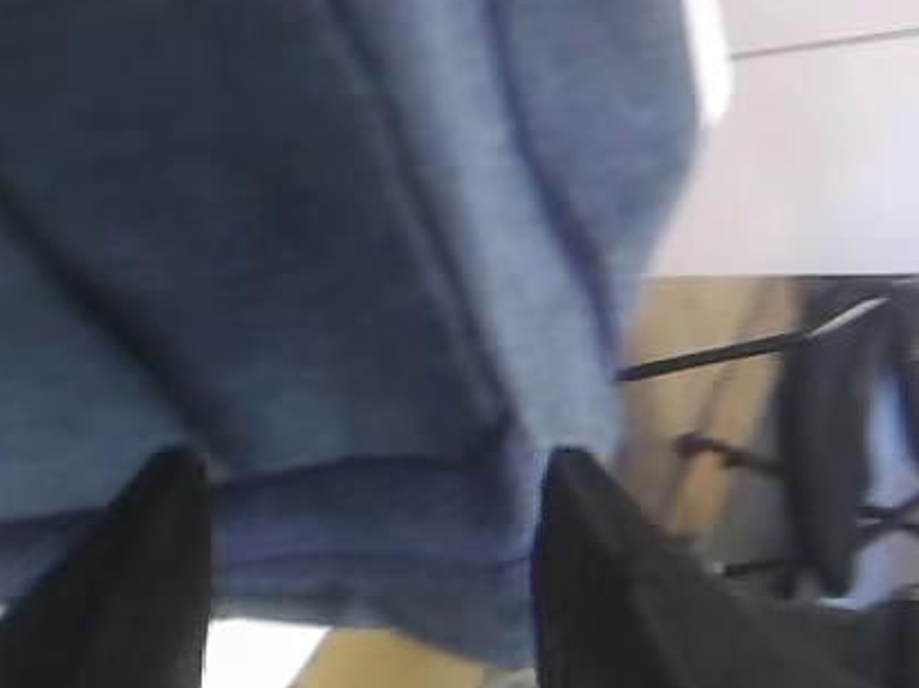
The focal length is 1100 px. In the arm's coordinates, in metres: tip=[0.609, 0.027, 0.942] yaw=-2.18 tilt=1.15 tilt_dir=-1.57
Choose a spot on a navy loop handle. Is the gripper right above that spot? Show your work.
Navy loop handle: at (355, 521)
Spot straight below the gripper: (263, 554)
Gap right in the picture ≈ 0.005 m
Gap up in the picture ≈ 0.003 m
Picture right, in the arm's axes = (cos(yaw), sin(yaw)) = (cos(-2.18), sin(-2.18)) = (-0.572, -0.820)
Picture up, in the arm's axes = (-sin(yaw), cos(yaw)) = (0.820, -0.572)
Move = gap right · picture right + gap up · picture up = 0.005 · (-0.572, -0.820) + 0.003 · (0.820, -0.572) = (0.000, -0.006) m
Target = tip + move = (0.609, 0.027) + (0.000, -0.006) = (0.609, 0.021) m
Distance to move = √(0.000² + (-0.006)²) = 0.006 m
Lined up (within 0.02 m)? 0.006 < 0.02, so yes
